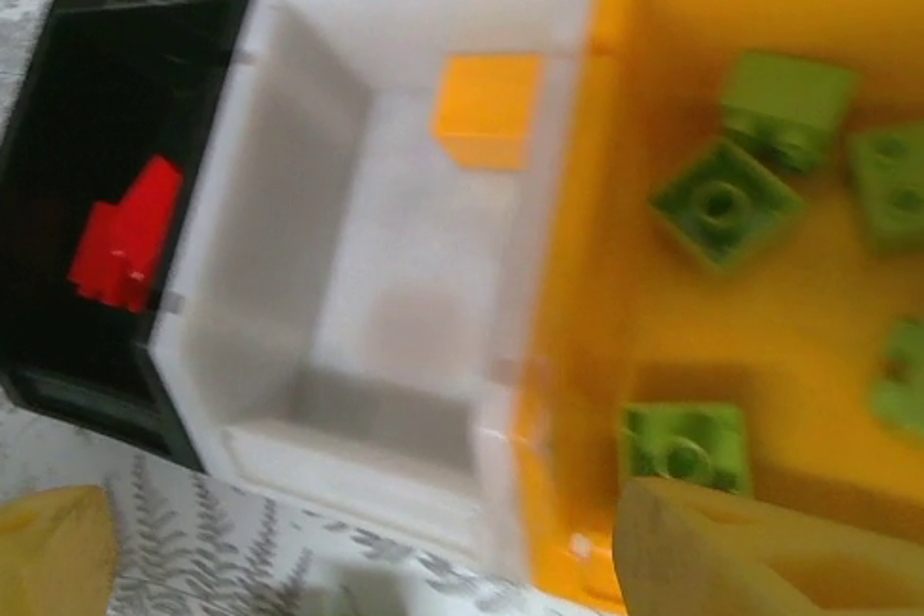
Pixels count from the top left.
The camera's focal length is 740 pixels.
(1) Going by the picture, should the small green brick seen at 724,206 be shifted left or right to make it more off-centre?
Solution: right
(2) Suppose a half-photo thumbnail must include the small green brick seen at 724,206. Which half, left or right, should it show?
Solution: right
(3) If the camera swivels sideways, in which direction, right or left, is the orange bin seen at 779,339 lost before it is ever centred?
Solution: left
